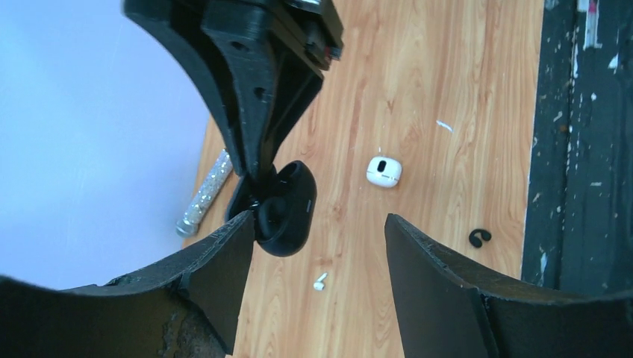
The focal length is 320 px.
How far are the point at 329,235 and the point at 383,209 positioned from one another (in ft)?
0.35

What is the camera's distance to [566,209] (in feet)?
1.23

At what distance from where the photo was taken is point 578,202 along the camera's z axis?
1.208 feet

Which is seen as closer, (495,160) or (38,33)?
(495,160)

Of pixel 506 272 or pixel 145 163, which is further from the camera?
pixel 145 163

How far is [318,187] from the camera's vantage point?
0.58m

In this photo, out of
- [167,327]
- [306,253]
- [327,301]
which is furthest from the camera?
[306,253]

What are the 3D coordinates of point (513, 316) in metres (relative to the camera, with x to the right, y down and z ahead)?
(0.031, 0.022, 0.051)

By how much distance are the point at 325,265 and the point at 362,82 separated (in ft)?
1.07

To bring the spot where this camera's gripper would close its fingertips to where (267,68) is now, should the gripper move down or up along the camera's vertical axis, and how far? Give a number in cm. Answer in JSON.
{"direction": "up", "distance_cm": 6.2}

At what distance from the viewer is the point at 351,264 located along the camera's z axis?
0.52 meters

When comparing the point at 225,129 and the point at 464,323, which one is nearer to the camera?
the point at 464,323

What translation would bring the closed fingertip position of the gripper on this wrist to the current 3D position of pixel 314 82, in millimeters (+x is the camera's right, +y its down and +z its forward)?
(-3, -78, 45)

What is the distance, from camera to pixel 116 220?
66.5 centimetres

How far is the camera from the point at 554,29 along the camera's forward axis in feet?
1.37

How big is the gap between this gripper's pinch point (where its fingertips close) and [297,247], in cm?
4.0

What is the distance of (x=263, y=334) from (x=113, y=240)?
14.44 inches

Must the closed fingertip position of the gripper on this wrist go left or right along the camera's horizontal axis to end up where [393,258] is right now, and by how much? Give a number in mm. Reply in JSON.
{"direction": "right", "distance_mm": 30}

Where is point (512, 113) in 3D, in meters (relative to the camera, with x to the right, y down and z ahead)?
(0.253, -0.091, 0.426)

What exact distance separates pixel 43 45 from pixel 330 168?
21.39 inches

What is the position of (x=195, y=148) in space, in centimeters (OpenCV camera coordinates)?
(-31.7, -8.5, 80.2)

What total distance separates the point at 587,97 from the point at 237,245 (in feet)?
1.50

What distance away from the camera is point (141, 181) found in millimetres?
701

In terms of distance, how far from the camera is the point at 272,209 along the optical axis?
0.18 meters

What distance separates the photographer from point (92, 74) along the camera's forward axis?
0.62 m

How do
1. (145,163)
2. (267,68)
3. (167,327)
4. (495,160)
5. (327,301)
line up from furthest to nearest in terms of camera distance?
1. (145,163)
2. (327,301)
3. (495,160)
4. (267,68)
5. (167,327)

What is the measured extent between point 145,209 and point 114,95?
0.810 ft
